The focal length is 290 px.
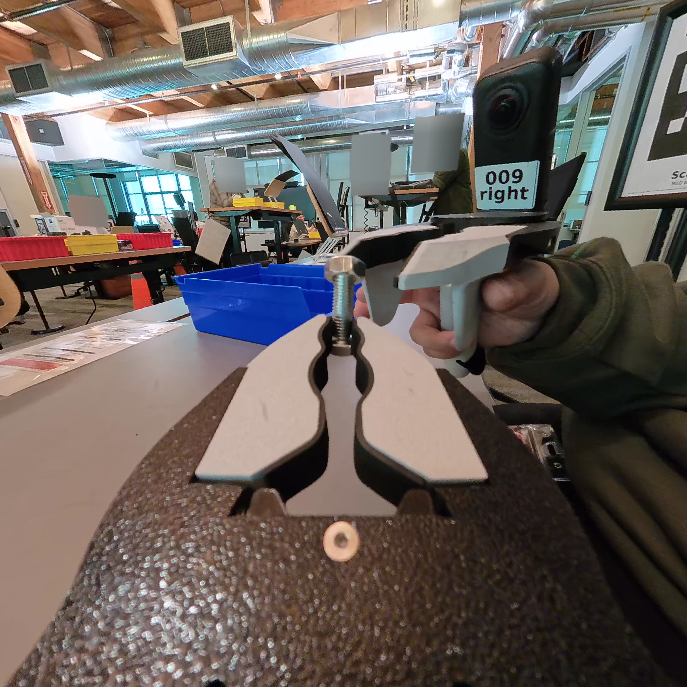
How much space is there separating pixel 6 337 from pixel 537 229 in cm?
409.1

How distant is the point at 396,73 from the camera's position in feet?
14.884

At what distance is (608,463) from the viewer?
0.225 m

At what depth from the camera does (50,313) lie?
3.501 m

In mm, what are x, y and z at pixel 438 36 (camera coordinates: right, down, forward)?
(931, -3017, 2834)

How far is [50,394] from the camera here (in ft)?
1.129

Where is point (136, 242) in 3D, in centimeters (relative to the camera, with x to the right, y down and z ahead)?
(-143.9, -70.6, 200.7)

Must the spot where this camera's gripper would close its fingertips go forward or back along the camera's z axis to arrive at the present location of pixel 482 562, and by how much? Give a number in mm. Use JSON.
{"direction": "back", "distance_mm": 97}

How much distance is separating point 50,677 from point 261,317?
0.419m

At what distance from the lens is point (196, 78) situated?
3470mm

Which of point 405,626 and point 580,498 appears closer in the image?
point 405,626

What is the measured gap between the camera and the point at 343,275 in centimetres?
12.5

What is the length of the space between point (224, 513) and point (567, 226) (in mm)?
5240

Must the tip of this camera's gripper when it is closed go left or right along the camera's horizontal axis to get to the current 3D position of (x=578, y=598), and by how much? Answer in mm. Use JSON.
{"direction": "right", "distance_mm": 38}

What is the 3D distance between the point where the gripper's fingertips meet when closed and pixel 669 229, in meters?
1.032

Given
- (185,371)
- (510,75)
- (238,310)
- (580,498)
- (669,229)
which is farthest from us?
(669,229)

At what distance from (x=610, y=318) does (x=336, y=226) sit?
1.244 meters

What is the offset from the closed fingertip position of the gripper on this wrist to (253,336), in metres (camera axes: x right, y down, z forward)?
(-0.146, 0.000, 0.329)

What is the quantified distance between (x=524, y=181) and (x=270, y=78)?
582.6 centimetres

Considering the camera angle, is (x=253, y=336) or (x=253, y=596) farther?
(x=253, y=336)

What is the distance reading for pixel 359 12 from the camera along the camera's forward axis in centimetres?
280.5

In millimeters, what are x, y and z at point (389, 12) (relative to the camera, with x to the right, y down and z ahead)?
(435, -3156, 2747)

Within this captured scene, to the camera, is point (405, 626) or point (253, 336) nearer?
point (405, 626)

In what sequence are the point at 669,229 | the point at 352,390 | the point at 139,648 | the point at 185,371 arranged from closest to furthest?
the point at 139,648, the point at 352,390, the point at 185,371, the point at 669,229

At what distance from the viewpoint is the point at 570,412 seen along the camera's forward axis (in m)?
0.292

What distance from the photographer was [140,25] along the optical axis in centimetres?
378.7

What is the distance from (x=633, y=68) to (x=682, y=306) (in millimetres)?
4291
